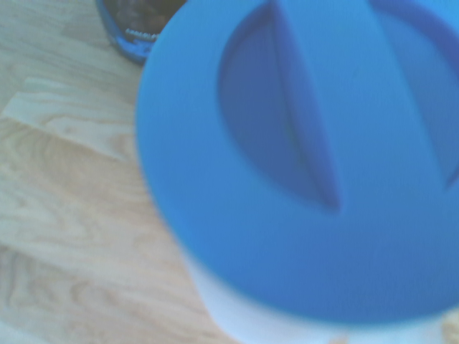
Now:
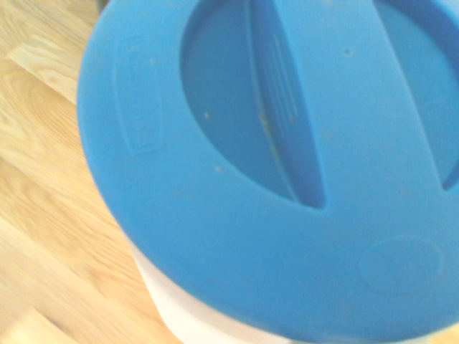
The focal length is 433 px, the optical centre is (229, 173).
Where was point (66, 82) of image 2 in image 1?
[87, 129]
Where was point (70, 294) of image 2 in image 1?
out of view
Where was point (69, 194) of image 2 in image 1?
[136, 285]
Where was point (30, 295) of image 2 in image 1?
out of view
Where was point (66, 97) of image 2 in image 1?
[92, 148]
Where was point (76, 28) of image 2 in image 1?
[80, 55]
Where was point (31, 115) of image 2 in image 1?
[53, 186]
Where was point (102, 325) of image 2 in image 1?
out of view
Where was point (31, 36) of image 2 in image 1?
[25, 80]
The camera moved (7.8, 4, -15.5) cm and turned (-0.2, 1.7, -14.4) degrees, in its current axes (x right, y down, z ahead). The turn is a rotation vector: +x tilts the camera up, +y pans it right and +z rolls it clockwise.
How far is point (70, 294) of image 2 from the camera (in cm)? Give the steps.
Match in image 1: out of view, so can't triangulate
Depth ≈ 44.0 cm
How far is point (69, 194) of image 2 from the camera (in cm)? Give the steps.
Match in image 1: (136, 285)
Lens distortion: small
Without the rotation = (136, 285) rotated by (0.2, -1.7, 14.4) degrees = (98, 256)
Disparity in y = 256 − 194 = 62 px
Pixels from centre = 256 − 173 = 83 px
Depth = (focal length × move down − pixels from centre × move ahead) / disparity = (433 × 4 − 83 × (-15.5)) / 62 = (1732 − (-1286.5)) / 62 = 3018.5 / 62 = 48.7 cm
